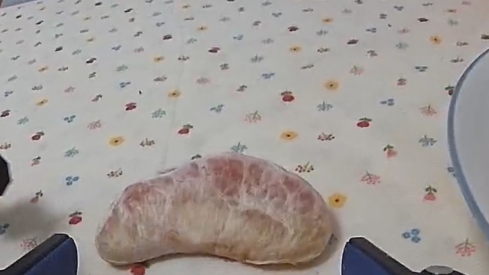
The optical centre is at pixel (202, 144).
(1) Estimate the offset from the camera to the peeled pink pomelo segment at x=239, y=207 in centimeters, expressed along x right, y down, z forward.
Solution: (1.1, 3.1, 18.1)
